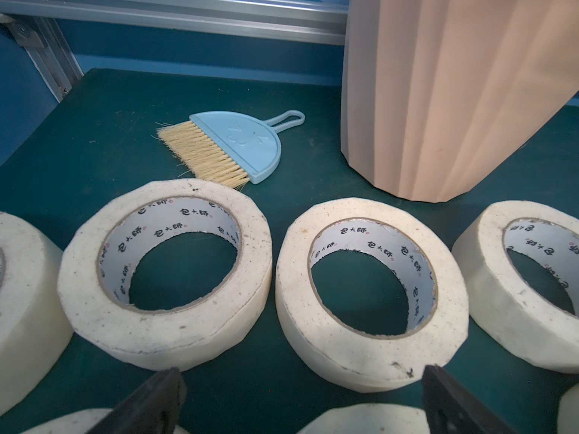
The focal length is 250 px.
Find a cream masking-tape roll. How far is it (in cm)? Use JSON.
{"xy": [18, 330], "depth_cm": 11.4}
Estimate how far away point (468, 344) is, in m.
0.159
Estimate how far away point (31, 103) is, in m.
0.296
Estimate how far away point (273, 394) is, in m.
0.133
